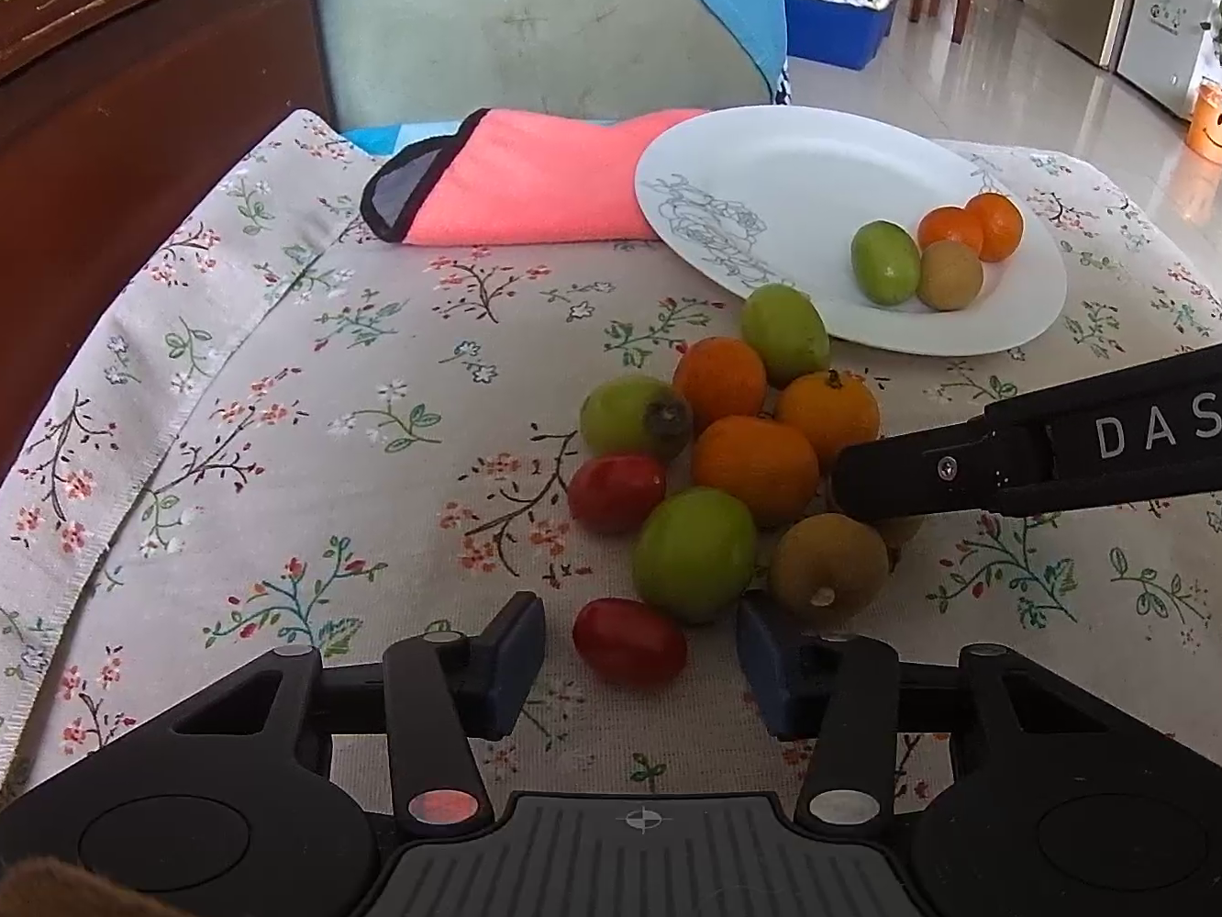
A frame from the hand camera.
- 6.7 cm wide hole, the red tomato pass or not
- yes
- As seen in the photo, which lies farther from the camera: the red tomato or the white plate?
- For the red tomato versus the white plate, the deeper object is the white plate.
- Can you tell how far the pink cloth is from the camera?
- From where the picture was taken, the pink cloth is about 29.2 cm away.
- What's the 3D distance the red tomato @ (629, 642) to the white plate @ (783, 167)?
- Taking depth into account, the red tomato and the white plate are 26.6 cm apart.
